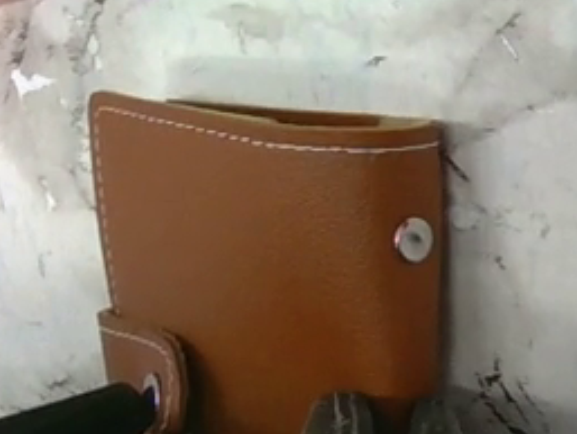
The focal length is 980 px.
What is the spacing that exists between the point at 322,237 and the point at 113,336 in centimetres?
6.4

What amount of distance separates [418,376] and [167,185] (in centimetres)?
5.8

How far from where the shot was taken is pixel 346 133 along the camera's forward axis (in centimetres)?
13.9

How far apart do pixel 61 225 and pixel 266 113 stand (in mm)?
85

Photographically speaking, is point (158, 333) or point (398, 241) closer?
point (398, 241)

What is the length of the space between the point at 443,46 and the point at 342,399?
0.172 ft

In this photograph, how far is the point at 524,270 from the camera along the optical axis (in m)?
0.135

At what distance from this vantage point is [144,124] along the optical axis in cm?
17.4

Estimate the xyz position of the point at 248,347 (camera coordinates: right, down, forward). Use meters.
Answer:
(-0.006, 0.022, 0.165)

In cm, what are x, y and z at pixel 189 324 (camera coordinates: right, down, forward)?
(-1.7, 1.9, 17.7)

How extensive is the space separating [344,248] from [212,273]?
3.4cm

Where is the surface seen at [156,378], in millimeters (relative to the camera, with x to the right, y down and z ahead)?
(-24, 30, 183)

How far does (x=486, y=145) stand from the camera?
5.37 inches

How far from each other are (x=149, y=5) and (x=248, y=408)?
0.079m

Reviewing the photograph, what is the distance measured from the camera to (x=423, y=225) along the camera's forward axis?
0.459 ft

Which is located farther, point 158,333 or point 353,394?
point 158,333

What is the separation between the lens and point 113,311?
0.198 m

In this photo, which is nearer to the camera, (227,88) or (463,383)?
(463,383)

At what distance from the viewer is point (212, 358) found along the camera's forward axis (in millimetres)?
175

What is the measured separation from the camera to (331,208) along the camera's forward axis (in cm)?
14.3

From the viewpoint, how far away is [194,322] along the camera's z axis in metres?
0.176
